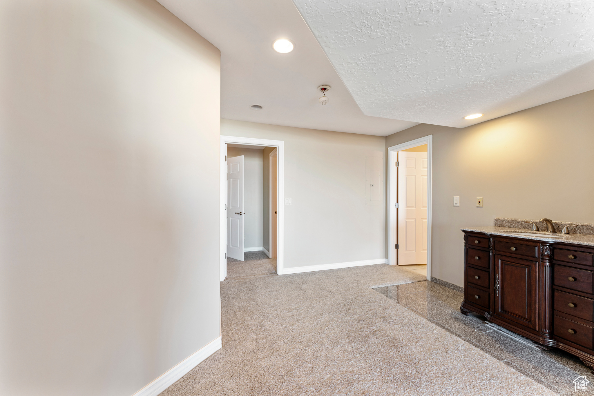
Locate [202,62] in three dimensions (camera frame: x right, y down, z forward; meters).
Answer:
(-0.65, -0.94, 1.81)

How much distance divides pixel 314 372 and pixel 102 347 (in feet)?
3.98

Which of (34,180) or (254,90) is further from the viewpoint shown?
(254,90)

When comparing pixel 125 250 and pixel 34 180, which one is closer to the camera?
pixel 34 180

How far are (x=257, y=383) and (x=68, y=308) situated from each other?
1104 millimetres

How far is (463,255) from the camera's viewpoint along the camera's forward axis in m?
3.04

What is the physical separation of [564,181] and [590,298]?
3.52ft

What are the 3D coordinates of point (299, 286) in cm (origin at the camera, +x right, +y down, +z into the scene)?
(3, 113, 336)

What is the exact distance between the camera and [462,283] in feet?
10.6

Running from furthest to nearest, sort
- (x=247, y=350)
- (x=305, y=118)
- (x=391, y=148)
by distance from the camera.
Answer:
(x=391, y=148) > (x=305, y=118) > (x=247, y=350)

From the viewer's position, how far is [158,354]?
1.52 m

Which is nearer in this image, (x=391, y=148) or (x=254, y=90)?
(x=254, y=90)

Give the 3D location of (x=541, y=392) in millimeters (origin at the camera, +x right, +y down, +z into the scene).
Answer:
(1413, 1123, 1514)

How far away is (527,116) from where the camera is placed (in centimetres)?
257

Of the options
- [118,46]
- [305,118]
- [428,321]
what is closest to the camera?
[118,46]

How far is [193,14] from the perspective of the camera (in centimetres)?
158

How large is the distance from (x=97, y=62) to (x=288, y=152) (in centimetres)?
283

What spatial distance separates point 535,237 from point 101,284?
9.30ft

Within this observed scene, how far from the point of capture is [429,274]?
12.1ft

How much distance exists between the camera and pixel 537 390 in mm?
1532

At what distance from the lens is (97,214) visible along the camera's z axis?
3.98 feet

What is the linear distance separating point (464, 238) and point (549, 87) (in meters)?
1.47

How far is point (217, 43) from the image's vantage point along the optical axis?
6.14 ft
